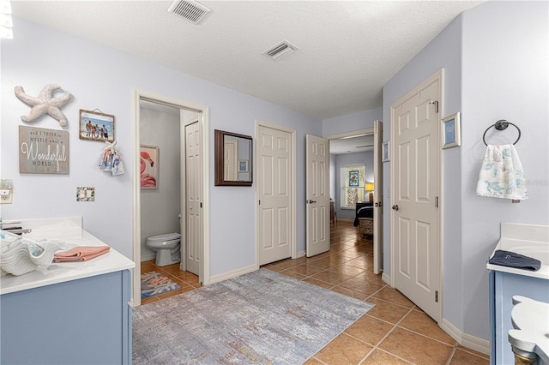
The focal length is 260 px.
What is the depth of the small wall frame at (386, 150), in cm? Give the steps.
Endpoints: (386, 140), (386, 162)
Actual size: about 28.0 cm
Apparent size = 162 - 140 = 22 px
Distance = focal length * actual size / apparent size = 260 * 28.0 / 22 = 330.9 cm
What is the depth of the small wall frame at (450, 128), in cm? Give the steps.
Endpoints: (451, 115), (451, 147)
Actual size: about 25.8 cm
Apparent size = 147 - 115 = 32 px
Distance = focal length * actual size / apparent size = 260 * 25.8 / 32 = 209.6 cm
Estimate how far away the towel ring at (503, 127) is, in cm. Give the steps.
Endpoints: (482, 134), (521, 133)
Actual size: about 26.7 cm
Apparent size = sqrt((521 - 482)^2 + (134 - 133)^2) = 39 px
Distance = focal length * actual size / apparent size = 260 * 26.7 / 39 = 178.0 cm
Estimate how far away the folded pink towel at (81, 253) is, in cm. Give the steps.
Endpoints: (54, 255), (109, 251)
Actual size: about 26.8 cm
Apparent size = sqrt((109 - 54)^2 + (255 - 251)^2) = 55 px
Distance = focal length * actual size / apparent size = 260 * 26.8 / 55 = 126.7 cm
